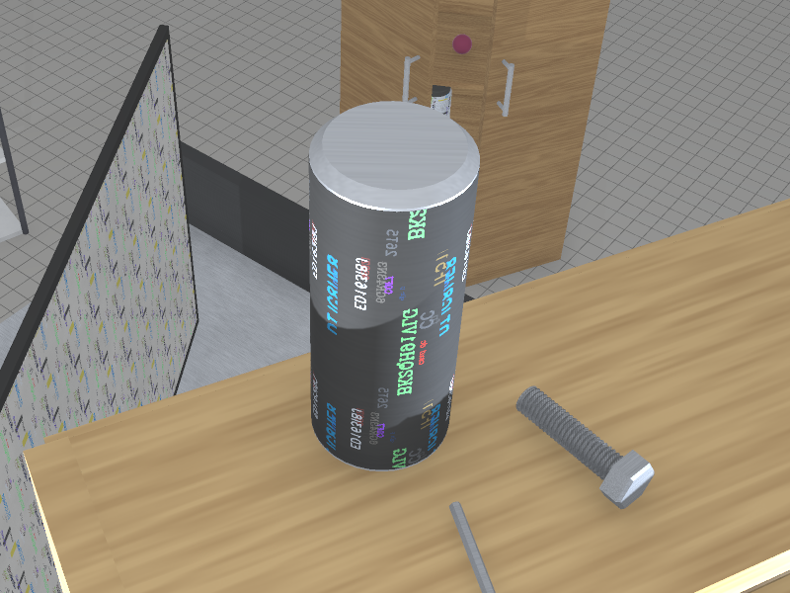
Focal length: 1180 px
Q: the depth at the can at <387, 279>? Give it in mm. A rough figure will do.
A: approximately 365 millimeters
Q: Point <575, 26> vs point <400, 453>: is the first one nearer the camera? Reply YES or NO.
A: NO
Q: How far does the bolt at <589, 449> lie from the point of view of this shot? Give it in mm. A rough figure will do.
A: approximately 434 millimeters
